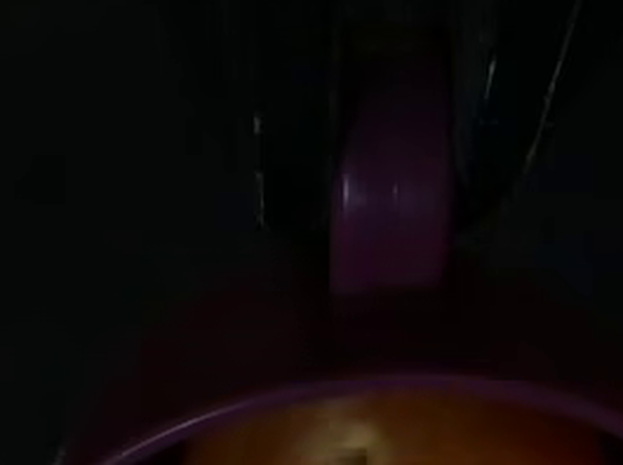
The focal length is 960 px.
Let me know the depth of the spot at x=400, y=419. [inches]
4.5 in

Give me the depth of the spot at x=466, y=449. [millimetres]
117 mm

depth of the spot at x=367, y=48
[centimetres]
8.5 cm

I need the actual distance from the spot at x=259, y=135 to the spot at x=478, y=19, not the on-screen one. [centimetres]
2.1 cm

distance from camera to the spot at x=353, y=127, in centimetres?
8.2 cm

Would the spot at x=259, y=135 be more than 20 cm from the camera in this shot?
no

